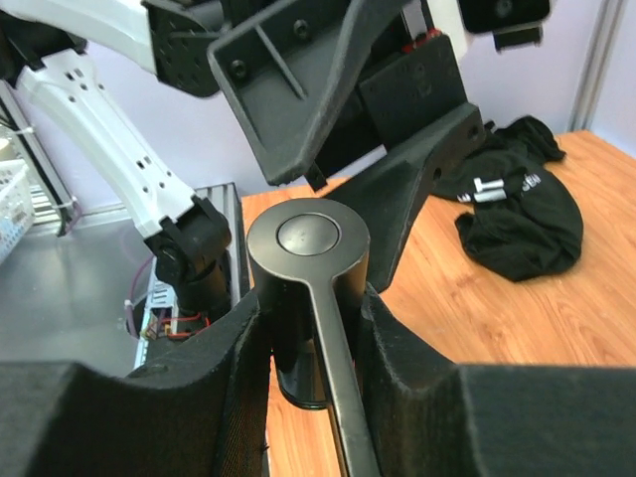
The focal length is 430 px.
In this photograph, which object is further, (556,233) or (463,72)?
(463,72)

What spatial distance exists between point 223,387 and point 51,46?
47.2cm

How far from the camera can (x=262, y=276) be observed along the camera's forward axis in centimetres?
10.0

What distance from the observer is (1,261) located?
2.267ft

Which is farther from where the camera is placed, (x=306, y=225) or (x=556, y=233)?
(x=556, y=233)

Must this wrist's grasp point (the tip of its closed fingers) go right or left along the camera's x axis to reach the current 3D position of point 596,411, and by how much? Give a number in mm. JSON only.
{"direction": "right", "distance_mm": 21}

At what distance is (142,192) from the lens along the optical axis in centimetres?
45.4

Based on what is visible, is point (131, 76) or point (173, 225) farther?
point (131, 76)

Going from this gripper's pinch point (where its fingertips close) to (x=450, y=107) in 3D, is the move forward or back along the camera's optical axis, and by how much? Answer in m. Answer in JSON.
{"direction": "forward", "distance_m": 0.069}

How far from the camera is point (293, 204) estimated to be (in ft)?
0.364

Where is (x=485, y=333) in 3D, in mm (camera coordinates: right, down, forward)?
(197, 111, 493)

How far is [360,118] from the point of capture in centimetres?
21.5

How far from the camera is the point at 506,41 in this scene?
212 mm

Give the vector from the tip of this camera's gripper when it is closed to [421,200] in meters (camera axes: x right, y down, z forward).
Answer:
(0.049, -0.037, 0.049)

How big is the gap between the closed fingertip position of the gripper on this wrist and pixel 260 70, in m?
0.092

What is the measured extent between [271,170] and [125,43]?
0.864 feet

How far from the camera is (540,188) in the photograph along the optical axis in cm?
60.3

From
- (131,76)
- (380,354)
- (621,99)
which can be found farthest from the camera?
(621,99)

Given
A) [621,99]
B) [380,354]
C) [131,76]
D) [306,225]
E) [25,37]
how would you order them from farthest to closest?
[621,99] → [131,76] → [25,37] → [306,225] → [380,354]

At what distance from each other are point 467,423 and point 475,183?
2.319ft

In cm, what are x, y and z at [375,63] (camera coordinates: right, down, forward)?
(2.8, -8.6, 20.6)

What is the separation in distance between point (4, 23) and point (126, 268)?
0.366 metres

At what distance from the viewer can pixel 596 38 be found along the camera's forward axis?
767 mm

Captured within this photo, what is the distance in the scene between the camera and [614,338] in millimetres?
464

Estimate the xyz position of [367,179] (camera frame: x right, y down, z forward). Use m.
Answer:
(0.025, -0.030, 0.214)

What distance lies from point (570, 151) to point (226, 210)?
65.1 centimetres

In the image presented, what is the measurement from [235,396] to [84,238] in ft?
2.511
